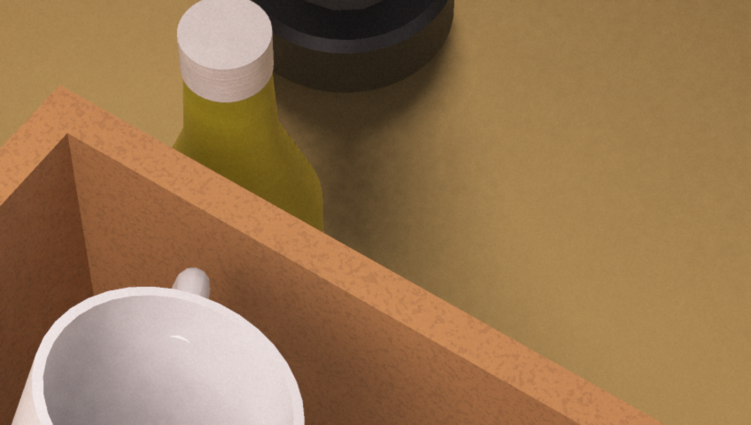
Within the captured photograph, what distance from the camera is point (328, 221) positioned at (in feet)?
3.322

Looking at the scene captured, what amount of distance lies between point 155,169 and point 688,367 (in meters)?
0.300

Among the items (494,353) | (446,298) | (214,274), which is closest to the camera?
(494,353)

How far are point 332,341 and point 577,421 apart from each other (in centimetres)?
9.2

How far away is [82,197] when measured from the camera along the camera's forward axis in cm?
79.1

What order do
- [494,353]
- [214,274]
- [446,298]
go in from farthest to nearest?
[446,298], [214,274], [494,353]

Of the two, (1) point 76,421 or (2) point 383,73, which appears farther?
(2) point 383,73

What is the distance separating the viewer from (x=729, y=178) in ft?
3.367

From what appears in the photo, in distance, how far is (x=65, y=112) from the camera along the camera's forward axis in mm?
769

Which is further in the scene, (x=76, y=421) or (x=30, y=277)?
(x=30, y=277)

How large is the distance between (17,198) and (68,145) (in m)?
0.026

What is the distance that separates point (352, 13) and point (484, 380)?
339 mm

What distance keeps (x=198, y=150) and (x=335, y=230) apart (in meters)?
0.210

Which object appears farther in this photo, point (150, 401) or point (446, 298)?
point (446, 298)

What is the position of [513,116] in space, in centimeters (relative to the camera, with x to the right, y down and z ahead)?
(5.9, -4.1, 104.4)

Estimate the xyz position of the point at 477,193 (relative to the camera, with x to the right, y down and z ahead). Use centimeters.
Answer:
(4.3, -0.8, 102.1)

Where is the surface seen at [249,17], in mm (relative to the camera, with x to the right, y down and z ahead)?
(-40, -62, 777)

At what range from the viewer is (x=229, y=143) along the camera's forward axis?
79.7 cm

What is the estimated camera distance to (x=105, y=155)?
2.494 feet

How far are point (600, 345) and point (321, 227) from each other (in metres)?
0.173

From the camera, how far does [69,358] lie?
2.264 ft

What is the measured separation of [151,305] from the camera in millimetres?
688

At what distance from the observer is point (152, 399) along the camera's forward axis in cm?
72.2
